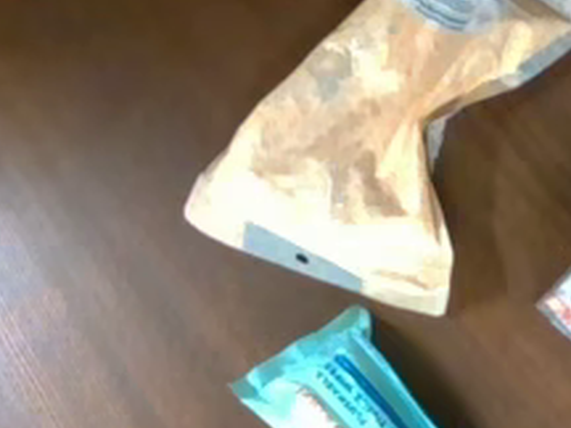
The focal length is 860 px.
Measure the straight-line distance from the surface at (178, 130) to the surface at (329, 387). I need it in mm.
roughly 174 mm
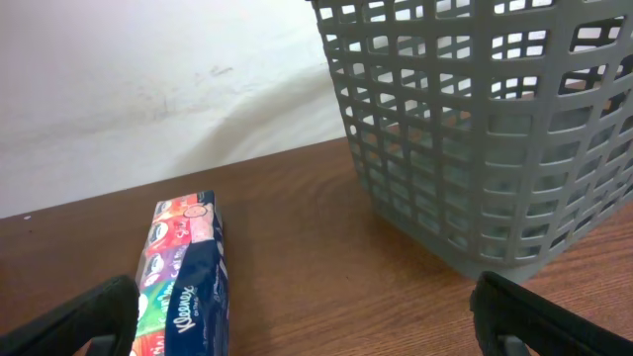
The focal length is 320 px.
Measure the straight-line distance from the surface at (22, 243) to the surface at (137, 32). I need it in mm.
roughly 377 mm
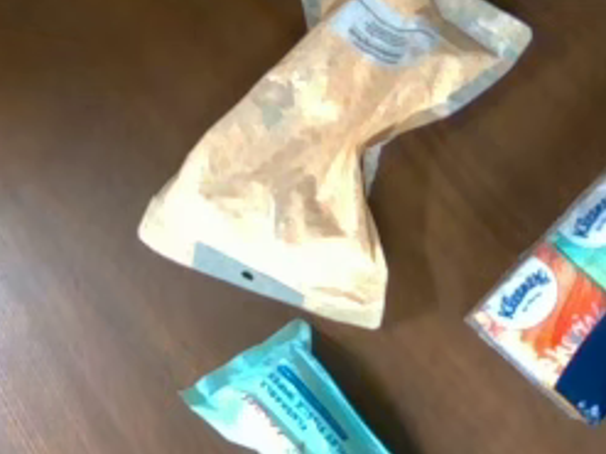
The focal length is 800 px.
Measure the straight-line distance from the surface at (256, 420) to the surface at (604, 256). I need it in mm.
roughly 188 mm
